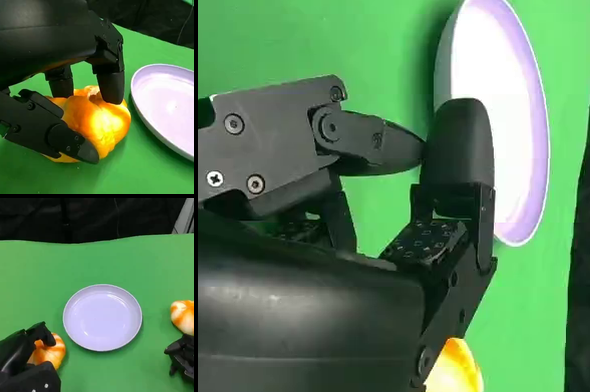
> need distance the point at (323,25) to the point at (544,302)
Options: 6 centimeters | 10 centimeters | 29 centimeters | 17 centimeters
29 centimeters
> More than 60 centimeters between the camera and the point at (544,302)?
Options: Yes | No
No
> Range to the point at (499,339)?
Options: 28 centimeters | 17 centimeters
28 centimeters
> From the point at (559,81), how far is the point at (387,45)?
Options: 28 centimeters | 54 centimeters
28 centimeters
